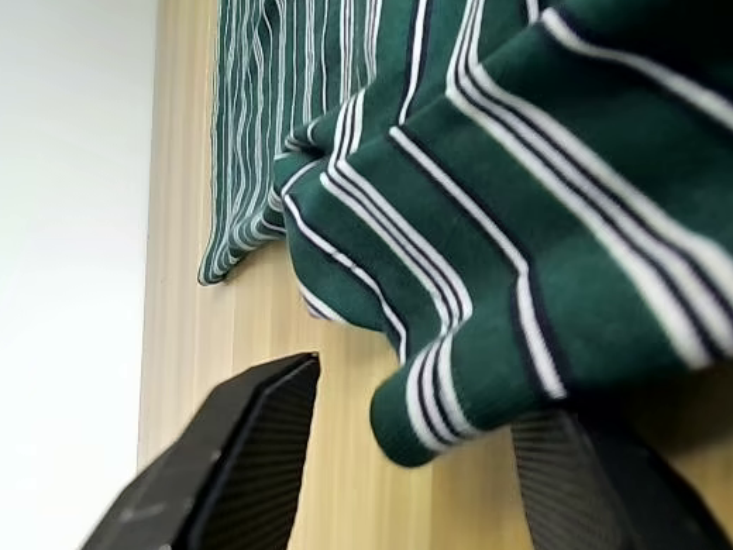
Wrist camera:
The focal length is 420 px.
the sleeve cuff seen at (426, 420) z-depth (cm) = 8.2
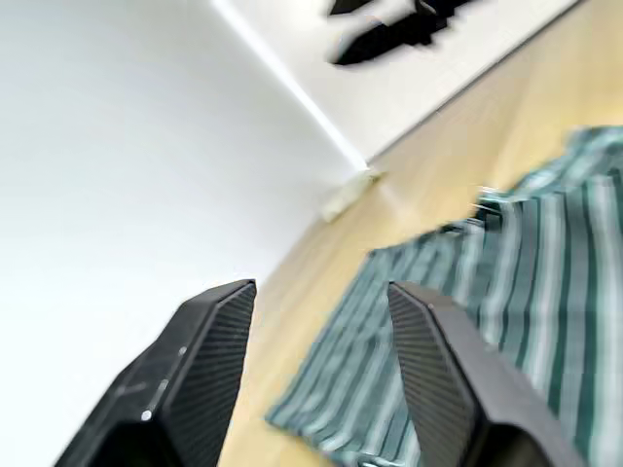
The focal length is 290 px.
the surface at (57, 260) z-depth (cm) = 59.0
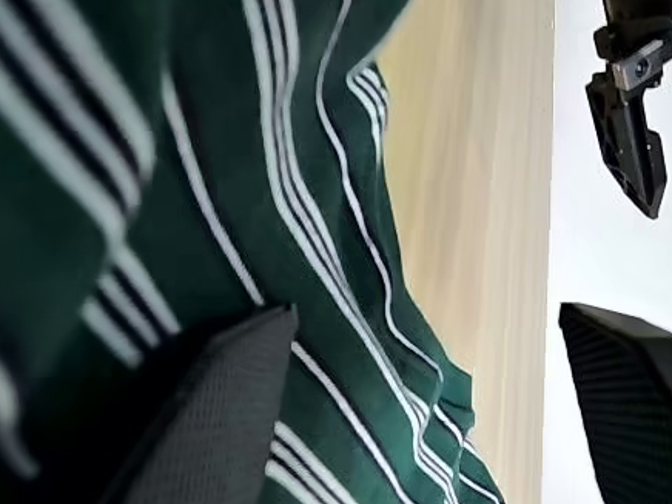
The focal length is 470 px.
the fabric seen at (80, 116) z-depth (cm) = 7.5
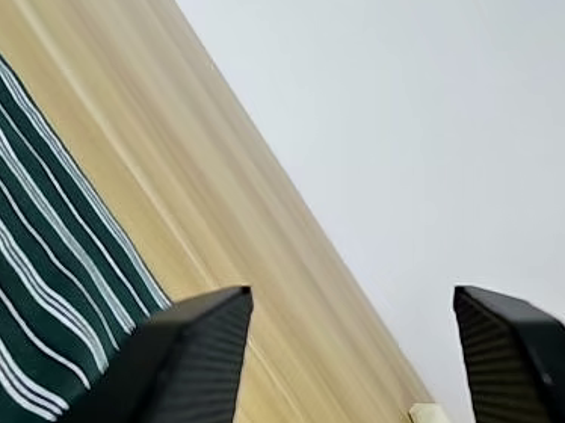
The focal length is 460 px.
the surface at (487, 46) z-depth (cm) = 59.0
